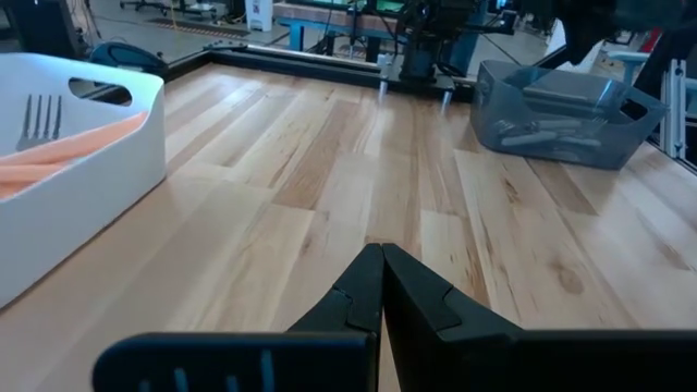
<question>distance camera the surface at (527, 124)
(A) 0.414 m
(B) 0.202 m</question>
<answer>A</answer>
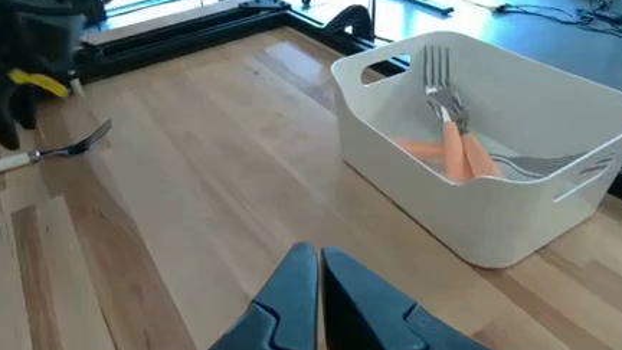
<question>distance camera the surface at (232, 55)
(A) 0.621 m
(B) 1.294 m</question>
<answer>A</answer>
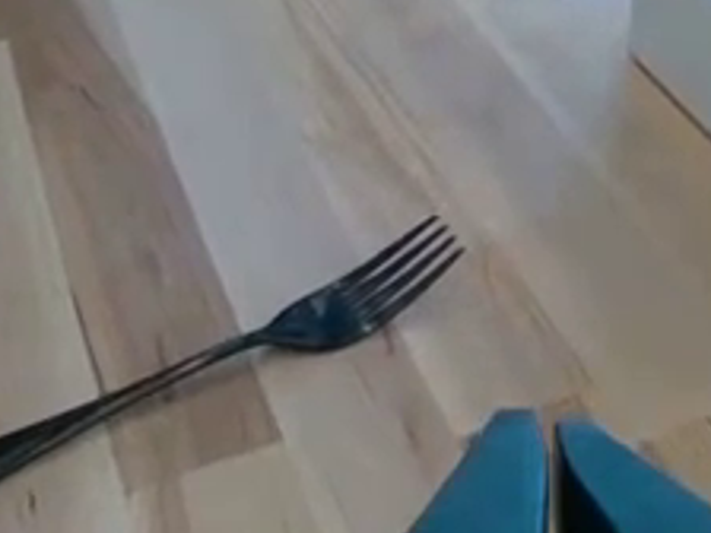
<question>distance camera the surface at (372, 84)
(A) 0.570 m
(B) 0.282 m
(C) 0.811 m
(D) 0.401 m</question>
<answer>D</answer>
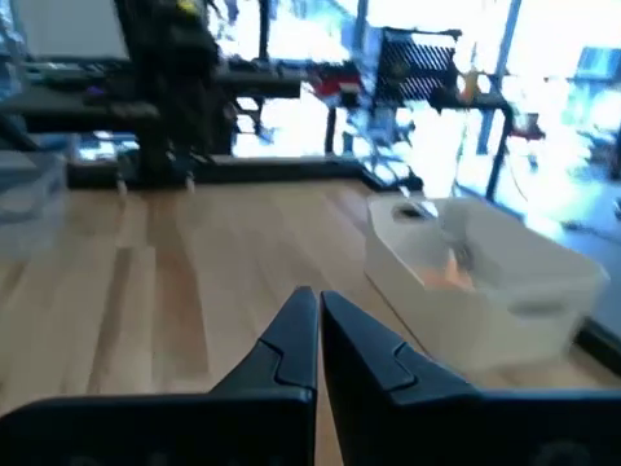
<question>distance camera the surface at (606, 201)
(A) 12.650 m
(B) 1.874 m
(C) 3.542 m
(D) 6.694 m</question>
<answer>C</answer>
